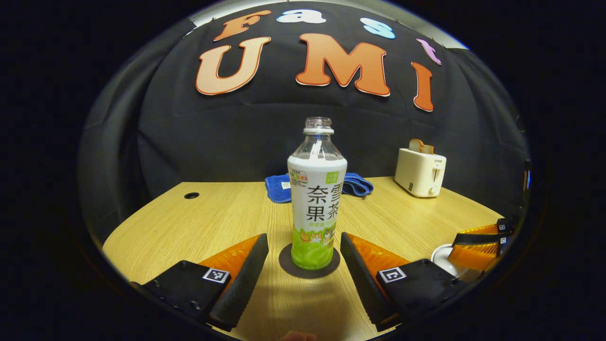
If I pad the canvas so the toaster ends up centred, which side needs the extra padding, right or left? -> Right
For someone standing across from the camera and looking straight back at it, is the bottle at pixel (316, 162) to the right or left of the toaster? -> Right
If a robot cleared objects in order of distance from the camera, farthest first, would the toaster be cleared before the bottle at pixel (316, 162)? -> Yes
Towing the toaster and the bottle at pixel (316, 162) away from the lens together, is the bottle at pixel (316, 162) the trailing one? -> Yes
